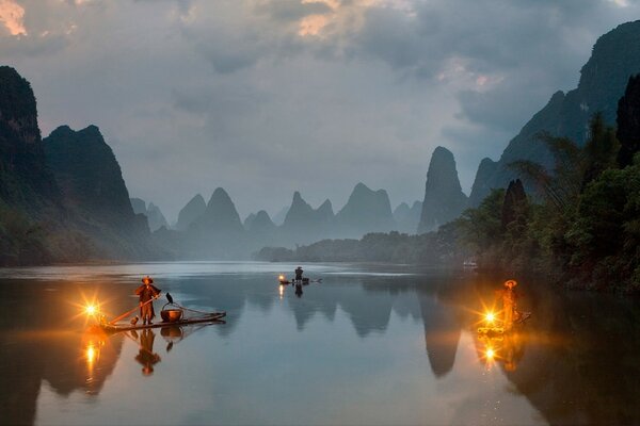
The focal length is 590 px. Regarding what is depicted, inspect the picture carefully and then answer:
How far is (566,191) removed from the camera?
59125 millimetres

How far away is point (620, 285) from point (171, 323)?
3132cm

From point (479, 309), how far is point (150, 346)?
740 inches

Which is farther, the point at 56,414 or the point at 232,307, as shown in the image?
the point at 232,307

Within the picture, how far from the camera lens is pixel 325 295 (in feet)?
140

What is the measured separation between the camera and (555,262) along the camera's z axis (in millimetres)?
54750

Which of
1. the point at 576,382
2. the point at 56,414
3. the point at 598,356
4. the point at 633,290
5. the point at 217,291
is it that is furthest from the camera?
the point at 217,291

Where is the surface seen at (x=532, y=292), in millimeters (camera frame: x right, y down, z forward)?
(15315, 5719, 42531)

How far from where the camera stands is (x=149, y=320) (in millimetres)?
23938

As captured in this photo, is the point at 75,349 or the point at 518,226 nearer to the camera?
the point at 75,349

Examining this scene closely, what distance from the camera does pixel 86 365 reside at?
15.5m

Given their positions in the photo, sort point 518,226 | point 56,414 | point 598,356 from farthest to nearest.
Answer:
point 518,226, point 598,356, point 56,414

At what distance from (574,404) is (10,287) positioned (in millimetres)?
48211

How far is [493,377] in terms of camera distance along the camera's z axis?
46.6 feet

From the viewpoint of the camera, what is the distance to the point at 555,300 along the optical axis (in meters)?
35.4

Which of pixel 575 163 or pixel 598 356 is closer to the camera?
pixel 598 356

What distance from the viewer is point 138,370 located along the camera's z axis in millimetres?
15078

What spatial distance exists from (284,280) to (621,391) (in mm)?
44181

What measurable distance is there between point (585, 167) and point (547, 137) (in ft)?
16.1

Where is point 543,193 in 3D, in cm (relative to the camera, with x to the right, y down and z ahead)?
(2259, -200, 5975)

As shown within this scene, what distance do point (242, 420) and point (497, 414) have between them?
185 inches

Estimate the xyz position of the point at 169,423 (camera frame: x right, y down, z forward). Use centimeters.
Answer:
(-265, 370, 1038)

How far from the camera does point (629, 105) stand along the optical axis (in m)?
48.2
